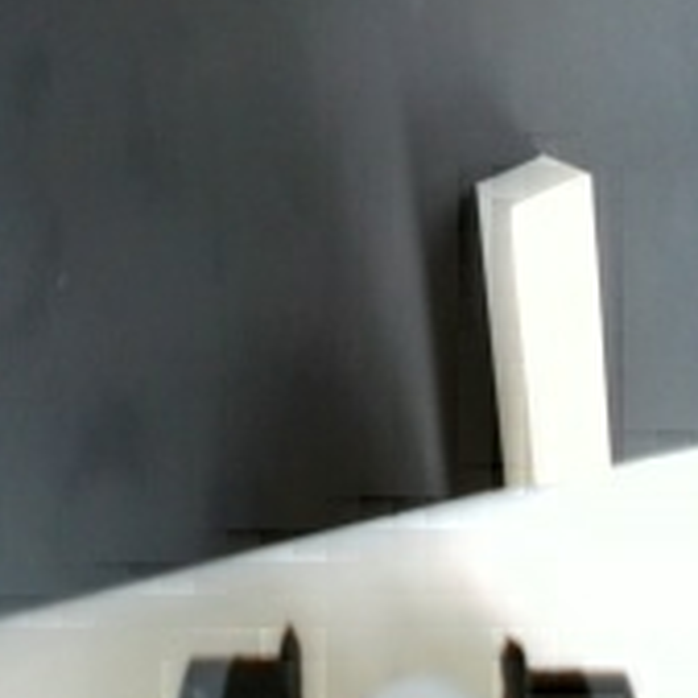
- How far is pixel (667, 179) from where the picture was taken? Give it in inches. Digits only.
= 7.7
- Determine the distance from the narrow white bar at (538, 295) to pixel (344, 361). Give it in inches. Digits only.
= 2.3
- Of pixel (324, 530) and the narrow white bar at (538, 295), which lies nearer to the camera?
= narrow white bar at (538, 295)
- What's the distance from my viewpoint to the dark table at (146, 233)? Give it in inches. Digits only.
= 7.1
